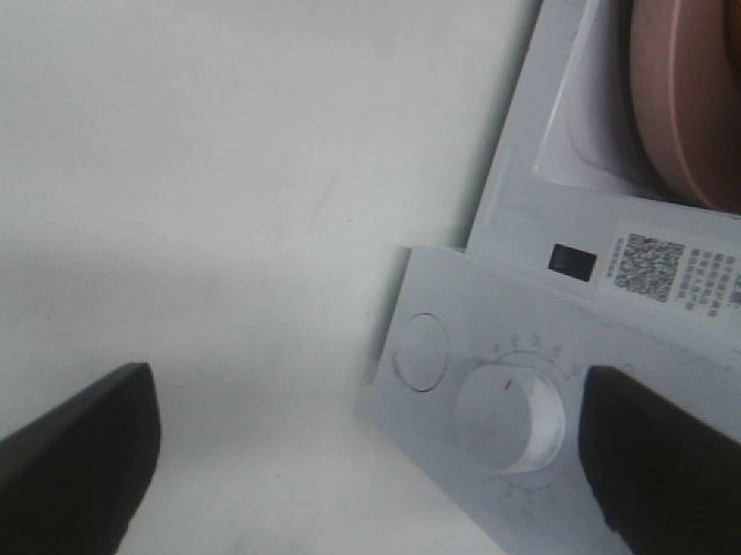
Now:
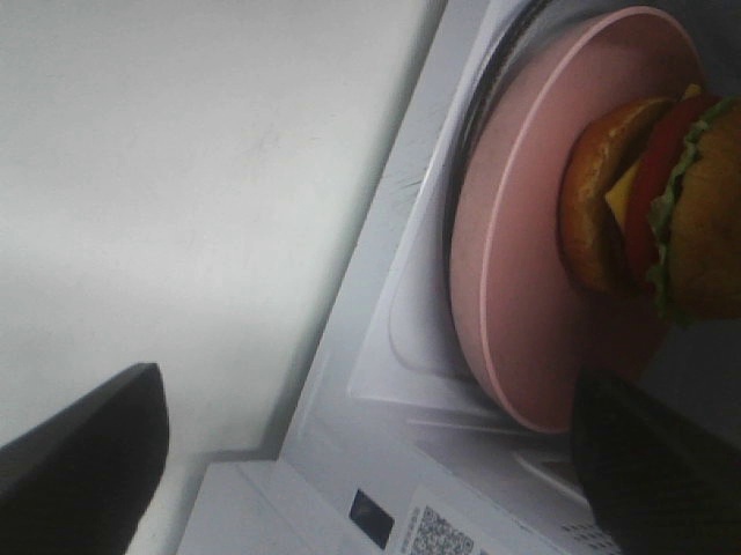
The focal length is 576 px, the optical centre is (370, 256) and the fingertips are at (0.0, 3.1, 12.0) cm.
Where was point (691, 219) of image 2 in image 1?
out of view
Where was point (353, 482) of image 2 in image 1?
[550, 240]
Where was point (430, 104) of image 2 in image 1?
out of view
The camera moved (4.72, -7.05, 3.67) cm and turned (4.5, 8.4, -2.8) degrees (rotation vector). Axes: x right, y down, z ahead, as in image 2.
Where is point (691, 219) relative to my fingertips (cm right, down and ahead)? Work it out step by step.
Match in image 1: out of view, so can't triangulate
Estimated depth ≈ 24.3 cm
Right of the camera ≈ 13.4 cm
Down from the camera ≈ -1.5 cm
From the fingertips = (right, down, depth) − fingertips = (13.4, -1.5, 24.3) − (0.0, 3.1, 12.0) = (13.4, -4.6, 12.3) cm
If I closed now, would that point be between the fingertips? no
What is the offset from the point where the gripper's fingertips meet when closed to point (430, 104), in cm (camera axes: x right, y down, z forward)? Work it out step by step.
Match in image 1: out of view, so can't triangulate
Estimated depth ≈ 26.0 cm
Right of the camera = (x − centre x) × depth / focal length = (430 − 370) × 26.0 / 576 = 2.7 cm
Down from the camera = (y − centre y) × depth / focal length = (104 − 256) × 26.0 / 576 = -6.9 cm
From the fingertips = (right, down, depth) − fingertips = (2.7, -6.9, 26.0) − (0.0, 3.1, 12.0) = (2.7, -10.0, 14.0) cm
If I closed now, would that point be between the fingertips? no
